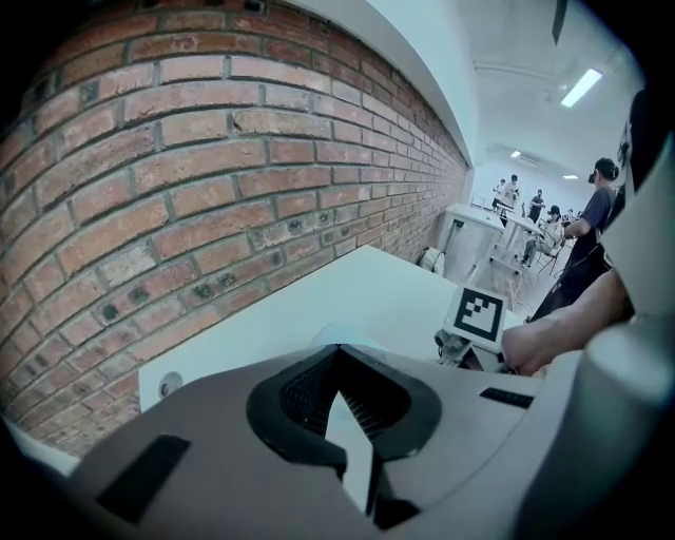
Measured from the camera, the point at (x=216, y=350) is 263 millimetres away.
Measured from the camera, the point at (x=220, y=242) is 267 millimetres away.
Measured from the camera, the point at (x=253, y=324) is 327 millimetres away.
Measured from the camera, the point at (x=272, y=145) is 256 millimetres away.
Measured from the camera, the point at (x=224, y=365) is 241 millimetres away.
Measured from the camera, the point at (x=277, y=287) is 410 millimetres away.
